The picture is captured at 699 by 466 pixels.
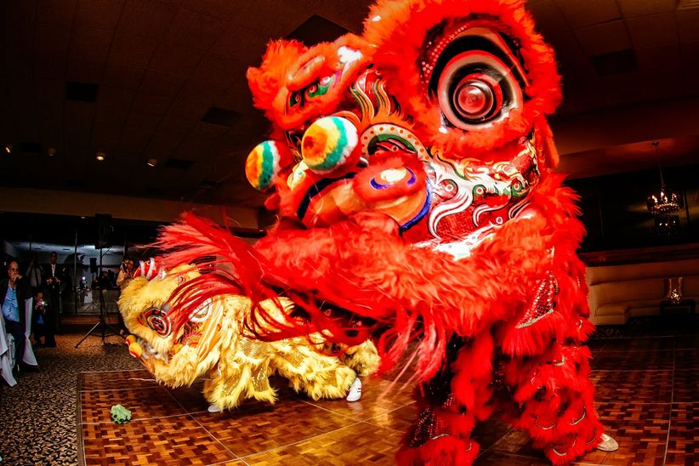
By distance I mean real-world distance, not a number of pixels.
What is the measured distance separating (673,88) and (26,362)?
709 cm

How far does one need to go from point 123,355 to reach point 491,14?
159 inches

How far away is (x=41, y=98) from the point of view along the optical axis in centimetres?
452

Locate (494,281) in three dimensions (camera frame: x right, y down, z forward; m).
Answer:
(0.23, 0.08, 0.62)

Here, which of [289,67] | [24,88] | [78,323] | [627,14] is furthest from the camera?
[78,323]

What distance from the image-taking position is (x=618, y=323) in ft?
15.8

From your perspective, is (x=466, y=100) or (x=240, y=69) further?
(x=240, y=69)

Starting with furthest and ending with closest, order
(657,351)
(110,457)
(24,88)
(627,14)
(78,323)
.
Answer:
(78,323), (24,88), (627,14), (657,351), (110,457)

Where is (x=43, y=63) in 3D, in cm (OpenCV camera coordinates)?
(-300, -167, 387)

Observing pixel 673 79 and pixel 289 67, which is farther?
pixel 673 79

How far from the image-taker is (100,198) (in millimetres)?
8148

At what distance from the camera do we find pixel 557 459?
37.6 inches

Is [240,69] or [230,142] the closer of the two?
[240,69]

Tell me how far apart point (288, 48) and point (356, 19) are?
2.61m

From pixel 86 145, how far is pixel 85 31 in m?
2.83

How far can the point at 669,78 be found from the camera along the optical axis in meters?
4.45

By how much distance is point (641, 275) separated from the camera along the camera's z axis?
529 centimetres

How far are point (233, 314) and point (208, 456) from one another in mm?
661

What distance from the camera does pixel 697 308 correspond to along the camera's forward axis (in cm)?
537

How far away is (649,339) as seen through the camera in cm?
367

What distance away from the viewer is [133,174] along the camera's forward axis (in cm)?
690

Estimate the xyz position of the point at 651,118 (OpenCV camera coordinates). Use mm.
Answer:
(3896, -1474, 5078)

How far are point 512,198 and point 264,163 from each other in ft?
1.66
